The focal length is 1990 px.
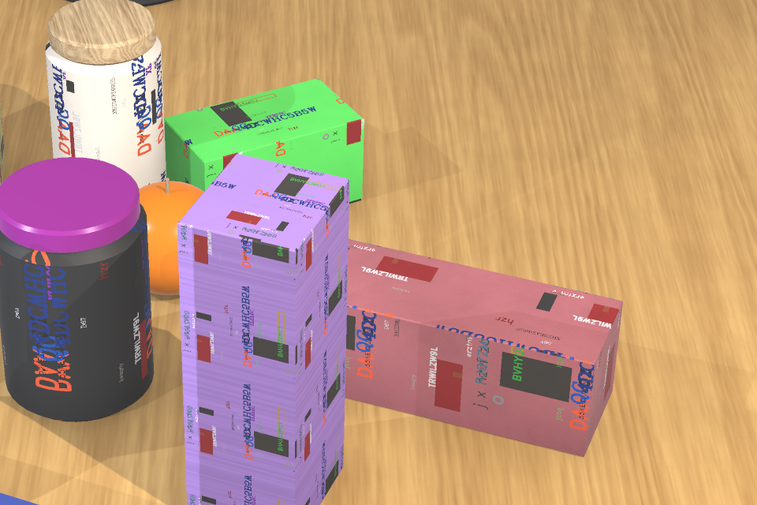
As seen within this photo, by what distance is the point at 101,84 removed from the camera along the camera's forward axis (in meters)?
1.257

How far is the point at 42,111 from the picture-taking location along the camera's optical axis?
1478mm

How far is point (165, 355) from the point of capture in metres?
1.236

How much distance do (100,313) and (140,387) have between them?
0.072m

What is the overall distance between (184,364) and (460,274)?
0.214 meters

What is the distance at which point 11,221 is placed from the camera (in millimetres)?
1111

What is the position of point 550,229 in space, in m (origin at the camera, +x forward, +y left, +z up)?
(1.365, -0.118, 0.016)

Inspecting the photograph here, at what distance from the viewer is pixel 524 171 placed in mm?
1426

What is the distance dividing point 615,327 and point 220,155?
0.979 ft

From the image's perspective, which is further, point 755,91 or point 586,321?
point 755,91

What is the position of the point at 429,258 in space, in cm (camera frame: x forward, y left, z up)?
(120.9, -3.1, -0.4)

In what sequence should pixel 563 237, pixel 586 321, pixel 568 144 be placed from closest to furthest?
pixel 586 321, pixel 563 237, pixel 568 144

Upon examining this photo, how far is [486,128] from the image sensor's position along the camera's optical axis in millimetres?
1475

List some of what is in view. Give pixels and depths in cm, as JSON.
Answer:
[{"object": "jar", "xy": [107, 87], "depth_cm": 125.8}]

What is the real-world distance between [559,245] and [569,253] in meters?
0.012

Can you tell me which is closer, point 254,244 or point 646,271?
point 254,244

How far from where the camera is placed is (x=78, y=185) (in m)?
1.142

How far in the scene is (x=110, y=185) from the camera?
3.750ft
